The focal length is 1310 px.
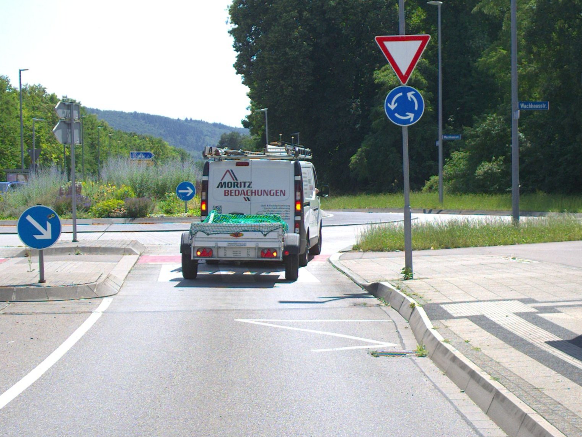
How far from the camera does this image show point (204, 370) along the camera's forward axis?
11.1 meters

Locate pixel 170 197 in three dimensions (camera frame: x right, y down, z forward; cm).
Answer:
(-394, -68, 4279)

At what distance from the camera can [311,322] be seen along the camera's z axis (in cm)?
1505

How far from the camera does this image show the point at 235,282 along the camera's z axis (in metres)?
20.2

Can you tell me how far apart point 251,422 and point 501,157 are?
59407 mm

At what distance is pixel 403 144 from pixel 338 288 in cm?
5956

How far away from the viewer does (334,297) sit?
18.1 m

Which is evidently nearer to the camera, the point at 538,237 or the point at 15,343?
the point at 15,343

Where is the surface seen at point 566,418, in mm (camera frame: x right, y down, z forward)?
(1647, 1186, 7864)

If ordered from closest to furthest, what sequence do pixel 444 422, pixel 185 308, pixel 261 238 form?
pixel 444 422 < pixel 185 308 < pixel 261 238

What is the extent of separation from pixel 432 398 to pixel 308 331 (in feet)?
14.8

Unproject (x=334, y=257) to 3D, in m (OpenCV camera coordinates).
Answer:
(0.87, 0.77, 26.06)

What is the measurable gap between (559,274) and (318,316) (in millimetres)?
4628

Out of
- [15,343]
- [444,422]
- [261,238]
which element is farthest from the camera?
[261,238]

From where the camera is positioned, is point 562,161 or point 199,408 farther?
point 562,161

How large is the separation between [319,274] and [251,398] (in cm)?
1238

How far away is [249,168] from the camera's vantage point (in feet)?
74.3

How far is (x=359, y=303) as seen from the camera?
56.9ft

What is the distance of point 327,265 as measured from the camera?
78.6 ft

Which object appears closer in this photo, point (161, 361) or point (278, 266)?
point (161, 361)

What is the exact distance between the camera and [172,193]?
43.1m

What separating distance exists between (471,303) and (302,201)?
7.69 m

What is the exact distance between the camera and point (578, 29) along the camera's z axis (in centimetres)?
6224
